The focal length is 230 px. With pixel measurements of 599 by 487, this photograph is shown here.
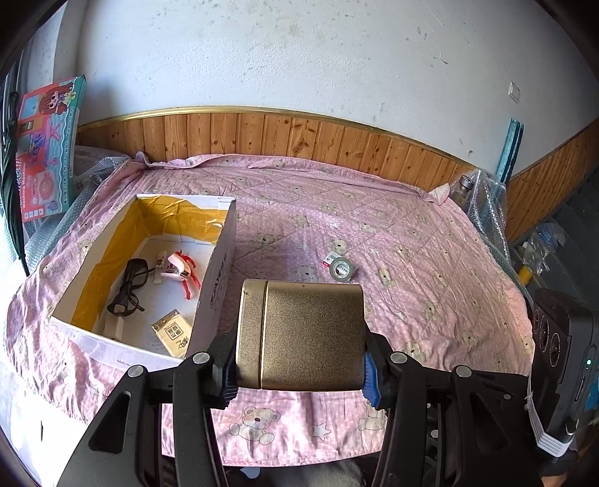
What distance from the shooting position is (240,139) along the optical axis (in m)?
0.710

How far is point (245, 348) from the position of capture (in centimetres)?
8.2

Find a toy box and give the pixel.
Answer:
(47,150)

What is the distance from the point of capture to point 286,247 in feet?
1.673

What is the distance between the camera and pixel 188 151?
709 millimetres

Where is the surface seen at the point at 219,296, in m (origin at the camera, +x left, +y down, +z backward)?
(0.123, 0.066, -0.339)

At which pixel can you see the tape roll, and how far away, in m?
(341, 269), 0.469 m

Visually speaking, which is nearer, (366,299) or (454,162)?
(366,299)

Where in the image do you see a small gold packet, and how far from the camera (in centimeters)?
(172, 331), 29.2 centimeters

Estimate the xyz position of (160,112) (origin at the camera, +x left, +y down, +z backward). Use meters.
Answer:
(0.490, -0.495, -0.585)

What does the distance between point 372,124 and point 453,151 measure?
42.0 centimetres

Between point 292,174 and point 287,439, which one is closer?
point 287,439

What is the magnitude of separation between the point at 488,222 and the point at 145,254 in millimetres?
1279

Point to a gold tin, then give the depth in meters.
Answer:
(303, 333), 0.086 meters

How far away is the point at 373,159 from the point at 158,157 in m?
0.822

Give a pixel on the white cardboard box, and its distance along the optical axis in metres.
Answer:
(221,277), 0.340 metres

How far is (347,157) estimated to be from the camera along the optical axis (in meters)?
0.790

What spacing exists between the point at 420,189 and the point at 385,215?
346 mm

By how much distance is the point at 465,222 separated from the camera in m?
0.754

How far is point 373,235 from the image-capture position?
600mm

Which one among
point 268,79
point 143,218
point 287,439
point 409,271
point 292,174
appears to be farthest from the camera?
point 292,174

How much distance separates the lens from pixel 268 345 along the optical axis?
83 mm
